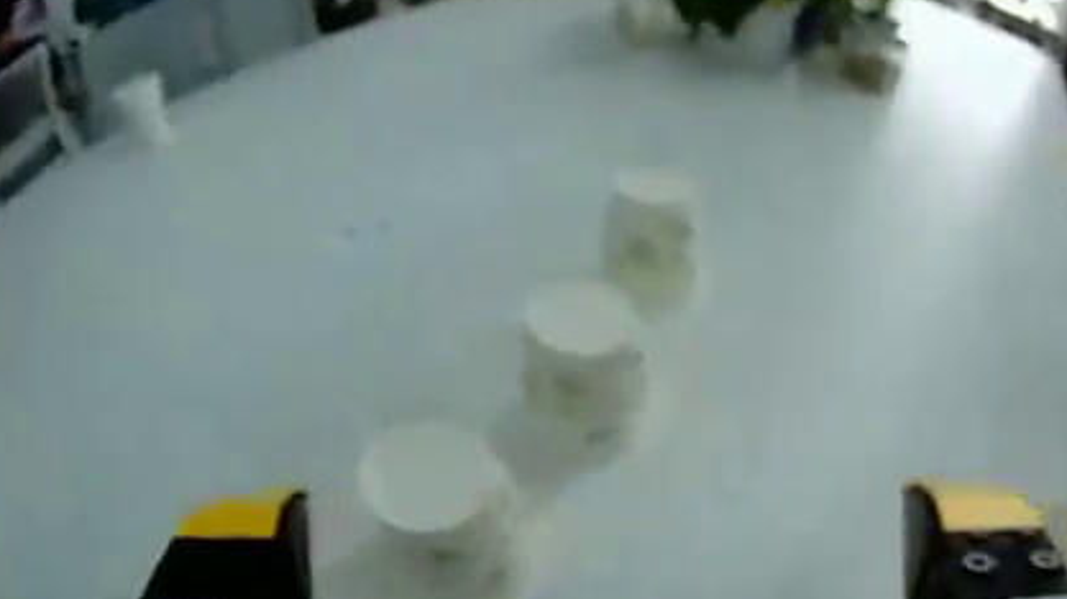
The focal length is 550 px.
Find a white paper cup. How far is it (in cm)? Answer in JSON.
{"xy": [579, 339], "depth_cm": 23.0}
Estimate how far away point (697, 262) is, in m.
0.391
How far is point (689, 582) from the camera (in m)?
0.220
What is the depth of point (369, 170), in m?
0.480
